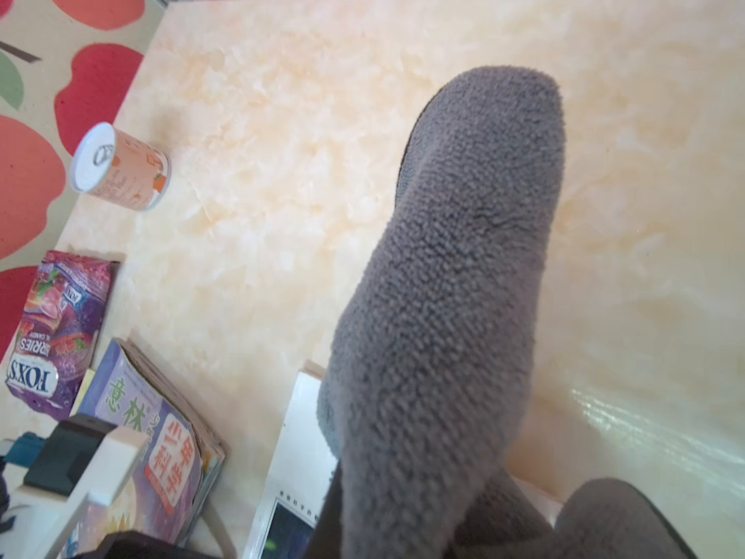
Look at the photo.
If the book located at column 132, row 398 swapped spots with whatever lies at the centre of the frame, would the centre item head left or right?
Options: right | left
left
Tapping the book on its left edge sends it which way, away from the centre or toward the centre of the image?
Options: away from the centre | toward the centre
toward the centre
